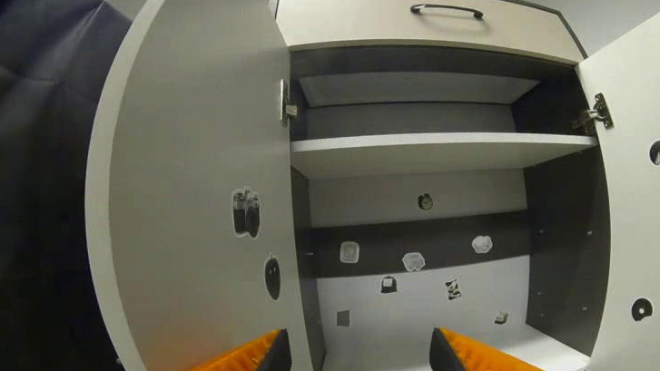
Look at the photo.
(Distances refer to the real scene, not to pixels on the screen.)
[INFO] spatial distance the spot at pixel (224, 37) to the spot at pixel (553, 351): 26.8 in
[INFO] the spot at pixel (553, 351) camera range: 12.8 in
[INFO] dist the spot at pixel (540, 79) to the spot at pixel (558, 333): 21.7 in
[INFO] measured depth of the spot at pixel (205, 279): 5.2 in
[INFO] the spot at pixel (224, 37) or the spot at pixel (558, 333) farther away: The spot at pixel (558, 333)
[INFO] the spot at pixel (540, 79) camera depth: 15.3 in
